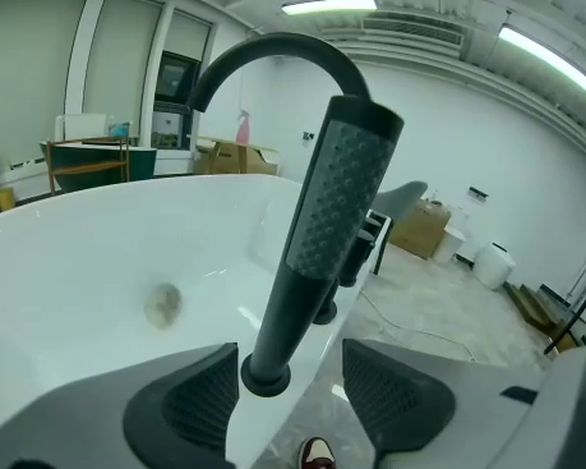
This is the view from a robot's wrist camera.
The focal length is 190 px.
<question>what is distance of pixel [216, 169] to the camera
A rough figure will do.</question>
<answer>Around 259 centimeters.</answer>
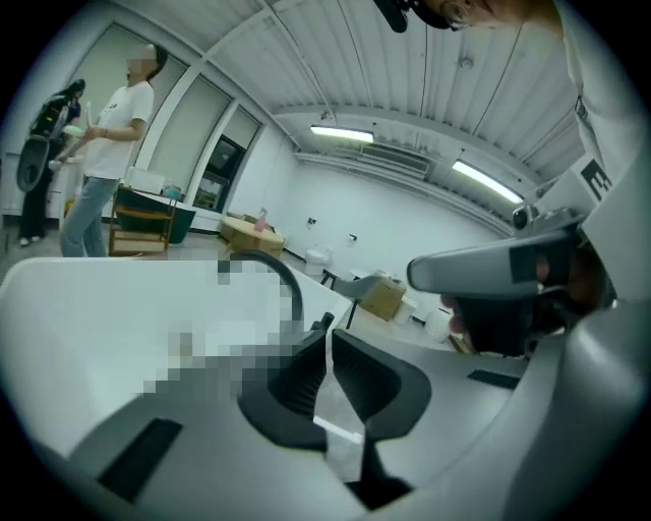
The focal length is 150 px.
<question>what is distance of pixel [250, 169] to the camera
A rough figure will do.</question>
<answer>Around 280 centimeters.</answer>
